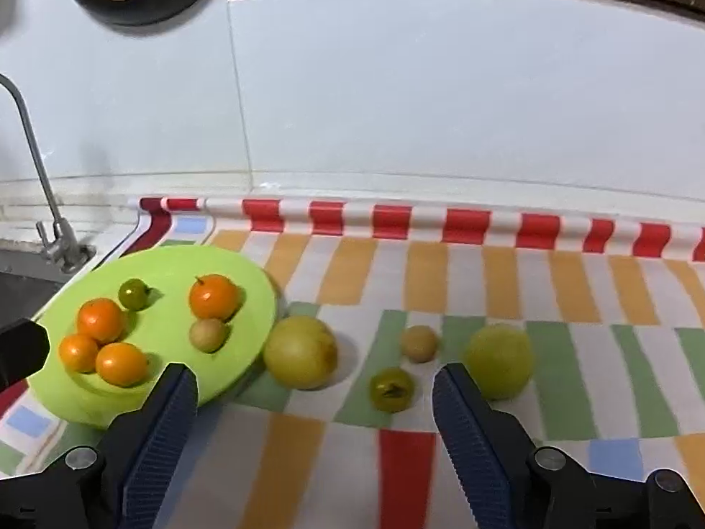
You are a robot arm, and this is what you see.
**Question:** If a strip of tape covers one side edge of the picture far enough to hide the large yellow fruit seen at column 300, row 350 but not the green apple, which edge is it on: right or left?
**Answer:** left

**Question:** Shove the large yellow fruit seen at column 300, row 350 toward the small green tomato seen at column 134, row 293: does it go left or right in this picture?
**Answer:** left

